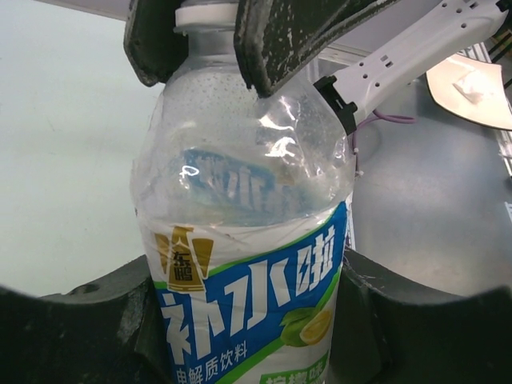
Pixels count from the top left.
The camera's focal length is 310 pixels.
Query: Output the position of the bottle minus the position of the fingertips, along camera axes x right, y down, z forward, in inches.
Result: -0.1, -0.8, -2.8
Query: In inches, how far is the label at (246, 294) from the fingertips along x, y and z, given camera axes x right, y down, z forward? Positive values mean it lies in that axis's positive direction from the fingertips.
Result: -0.1, 0.3, -2.7
